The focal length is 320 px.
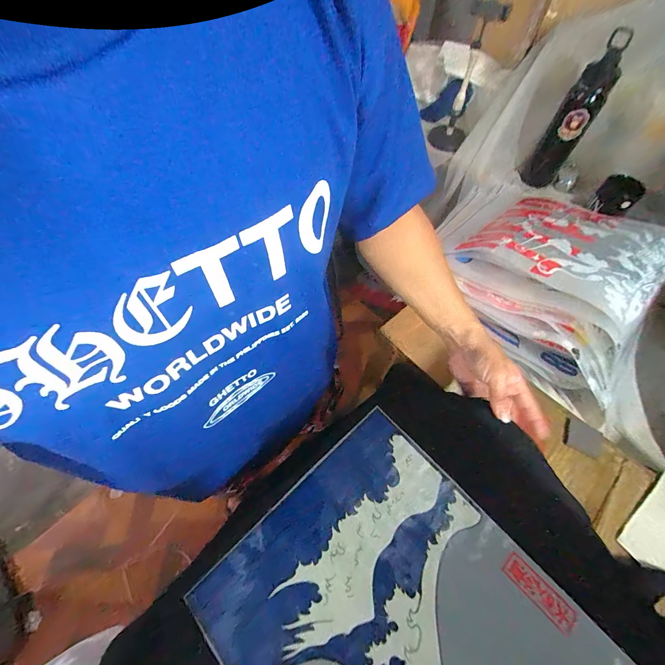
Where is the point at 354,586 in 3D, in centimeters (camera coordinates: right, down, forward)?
(2.4, 27.1, 34.3)

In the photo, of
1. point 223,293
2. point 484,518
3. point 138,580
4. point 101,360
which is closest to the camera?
point 101,360

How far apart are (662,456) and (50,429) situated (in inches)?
37.56

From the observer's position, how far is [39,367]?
15.8 cm

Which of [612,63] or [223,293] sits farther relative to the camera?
[612,63]

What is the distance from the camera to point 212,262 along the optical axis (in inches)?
7.50

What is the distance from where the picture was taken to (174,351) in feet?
0.711

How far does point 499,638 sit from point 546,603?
65 millimetres

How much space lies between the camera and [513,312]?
0.671 m

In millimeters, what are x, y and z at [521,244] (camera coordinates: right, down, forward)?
(377, -176, 641)

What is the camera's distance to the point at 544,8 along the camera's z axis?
2.860 feet

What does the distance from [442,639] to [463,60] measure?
4.192 feet

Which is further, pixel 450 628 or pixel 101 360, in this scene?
pixel 450 628

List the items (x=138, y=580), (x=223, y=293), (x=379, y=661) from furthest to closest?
(x=138, y=580) → (x=379, y=661) → (x=223, y=293)

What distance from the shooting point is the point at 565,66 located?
0.761m

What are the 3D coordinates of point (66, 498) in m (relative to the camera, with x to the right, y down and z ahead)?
(-0.938, 0.586, 1.129)

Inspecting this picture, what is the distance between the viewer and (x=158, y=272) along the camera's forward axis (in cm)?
17.4

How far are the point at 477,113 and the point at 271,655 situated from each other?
4.032ft

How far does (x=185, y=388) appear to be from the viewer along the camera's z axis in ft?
0.801

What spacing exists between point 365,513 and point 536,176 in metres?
0.955

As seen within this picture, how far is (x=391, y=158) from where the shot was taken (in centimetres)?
33.4

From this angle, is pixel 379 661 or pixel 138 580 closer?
pixel 379 661

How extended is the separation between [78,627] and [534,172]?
184.9cm
